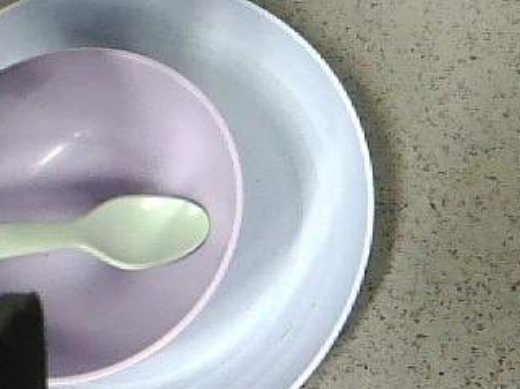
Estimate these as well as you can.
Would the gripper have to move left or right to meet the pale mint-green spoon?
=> left
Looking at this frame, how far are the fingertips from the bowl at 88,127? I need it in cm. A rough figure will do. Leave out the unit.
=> 26
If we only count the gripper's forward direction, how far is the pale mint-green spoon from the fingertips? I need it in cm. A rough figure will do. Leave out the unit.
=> 20
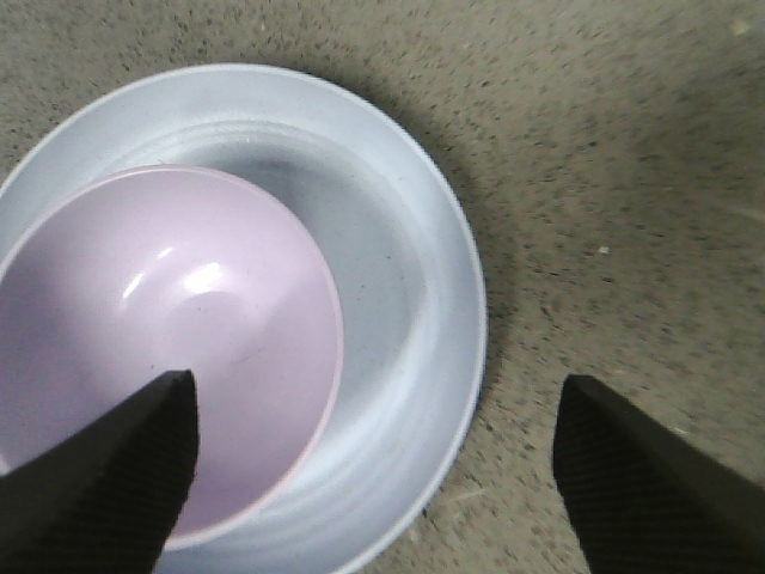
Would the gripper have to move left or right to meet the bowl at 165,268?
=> left
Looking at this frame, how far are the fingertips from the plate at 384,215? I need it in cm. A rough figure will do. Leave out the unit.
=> 15
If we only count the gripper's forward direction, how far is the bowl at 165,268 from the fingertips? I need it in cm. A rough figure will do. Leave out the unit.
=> 14
